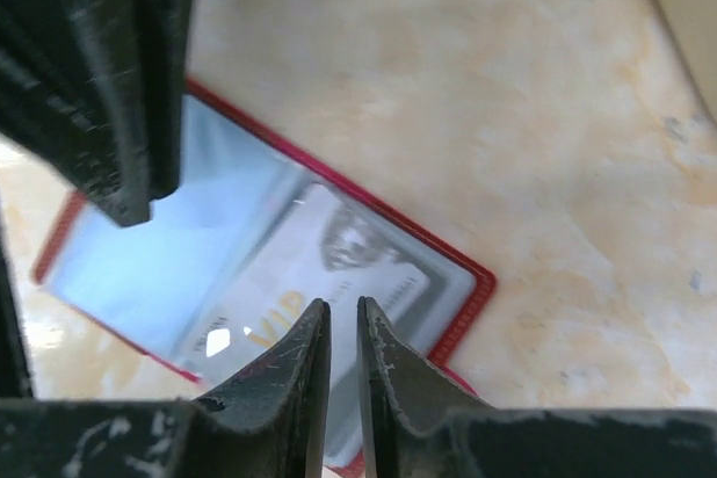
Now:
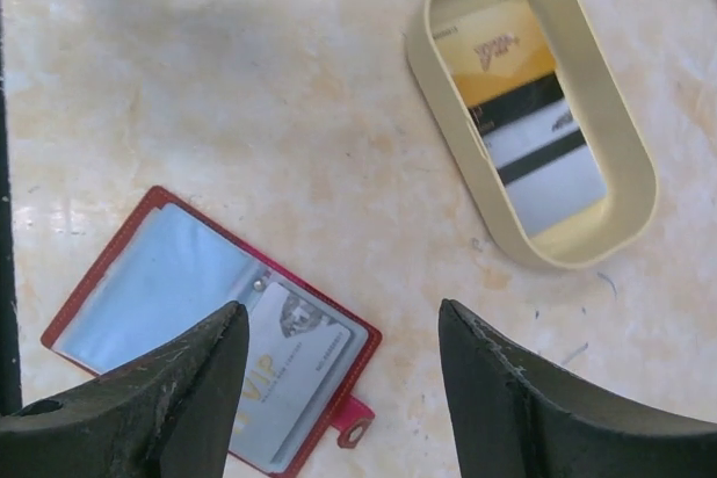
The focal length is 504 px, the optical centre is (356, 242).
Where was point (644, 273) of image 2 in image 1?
out of view
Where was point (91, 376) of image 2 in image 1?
[98, 325]
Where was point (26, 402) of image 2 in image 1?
[30, 353]
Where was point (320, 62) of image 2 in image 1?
out of view
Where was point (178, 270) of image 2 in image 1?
[183, 185]
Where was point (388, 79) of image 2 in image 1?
out of view
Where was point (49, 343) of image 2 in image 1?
[43, 284]
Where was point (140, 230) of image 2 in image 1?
hidden
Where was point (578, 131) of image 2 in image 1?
out of view
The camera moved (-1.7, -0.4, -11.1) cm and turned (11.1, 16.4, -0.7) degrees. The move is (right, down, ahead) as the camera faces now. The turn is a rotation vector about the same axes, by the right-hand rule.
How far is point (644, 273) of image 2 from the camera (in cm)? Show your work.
Match in image 1: out of view, so can't triangulate
Depth ≈ 34.8 cm
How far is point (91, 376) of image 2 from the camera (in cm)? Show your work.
Match in image 1: (98, 325)
Lens distortion: small
Corrected for the turn = (98, 325) rotated by (-11.1, -16.4, 0.7) degrees = (-151, 459)
Parallax in x = -151 - 91 = -242 px
Pixels from centre = -151 - 356 = -507 px
Depth = (focal length · move right - pixels from centre · move ahead) / parallax = (504 · (-1.7) - (-507) · (-11.1)) / (-242) = (-856.8 - 5627.7) / (-242) = -6484.5 / (-242) = 26.8 cm
